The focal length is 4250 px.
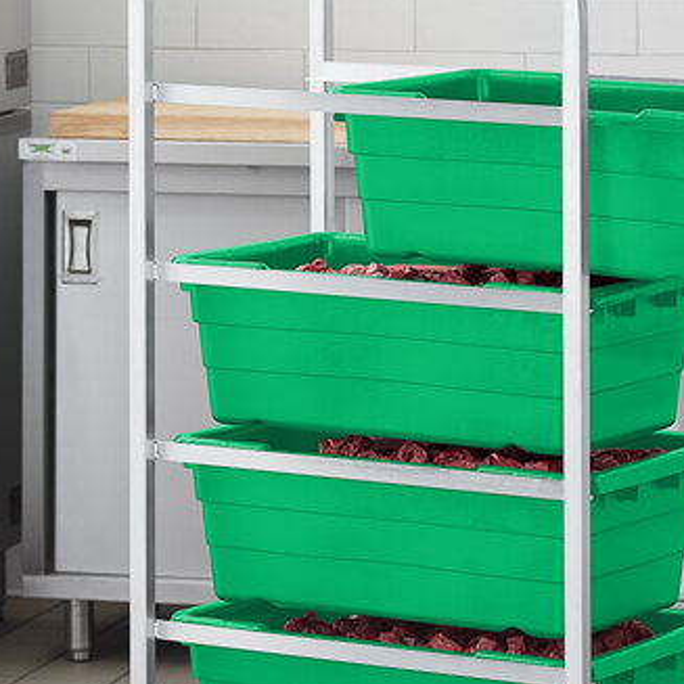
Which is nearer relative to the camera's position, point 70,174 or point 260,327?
point 260,327

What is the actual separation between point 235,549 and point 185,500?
2.50 meters

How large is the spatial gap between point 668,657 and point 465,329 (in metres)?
0.61

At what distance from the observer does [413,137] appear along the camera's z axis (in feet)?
18.0

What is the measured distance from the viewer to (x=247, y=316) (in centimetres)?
566

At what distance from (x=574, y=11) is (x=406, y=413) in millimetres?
681

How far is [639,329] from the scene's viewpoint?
5505 mm

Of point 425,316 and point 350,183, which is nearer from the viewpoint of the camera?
point 425,316

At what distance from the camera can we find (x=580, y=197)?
519 cm

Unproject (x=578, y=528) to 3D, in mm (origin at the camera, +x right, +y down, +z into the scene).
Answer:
(294, 231, 5282)

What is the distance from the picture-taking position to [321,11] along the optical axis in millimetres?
6159

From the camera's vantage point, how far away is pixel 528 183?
5394mm

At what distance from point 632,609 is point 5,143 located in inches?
134

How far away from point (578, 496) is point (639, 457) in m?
0.43

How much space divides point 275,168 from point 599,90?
2.09 metres

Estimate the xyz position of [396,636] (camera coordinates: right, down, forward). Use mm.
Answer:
(72, 393, 5655)

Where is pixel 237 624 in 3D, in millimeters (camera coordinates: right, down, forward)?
(-142, 383, 5756)

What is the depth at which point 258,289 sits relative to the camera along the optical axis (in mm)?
5630

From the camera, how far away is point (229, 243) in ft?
26.4

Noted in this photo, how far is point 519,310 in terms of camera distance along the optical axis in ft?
17.5
